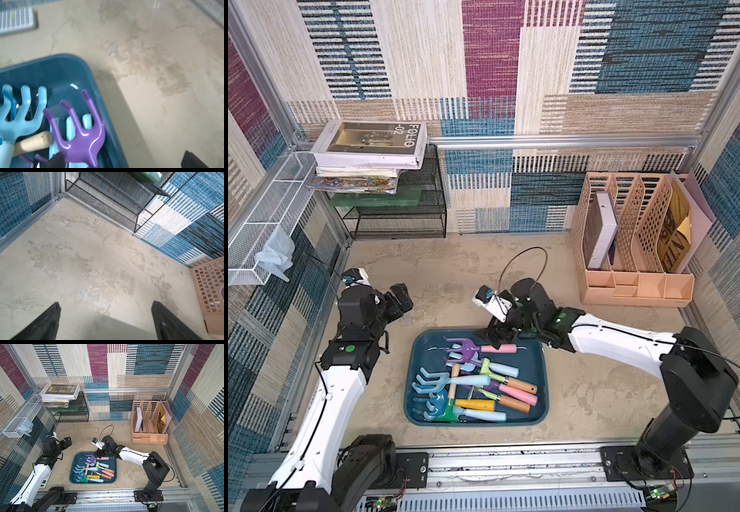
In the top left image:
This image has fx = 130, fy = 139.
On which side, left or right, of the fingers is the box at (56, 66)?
left
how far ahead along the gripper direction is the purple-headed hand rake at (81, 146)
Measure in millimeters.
74
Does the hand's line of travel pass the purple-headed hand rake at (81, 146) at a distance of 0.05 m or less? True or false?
false
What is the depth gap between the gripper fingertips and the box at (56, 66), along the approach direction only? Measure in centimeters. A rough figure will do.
18
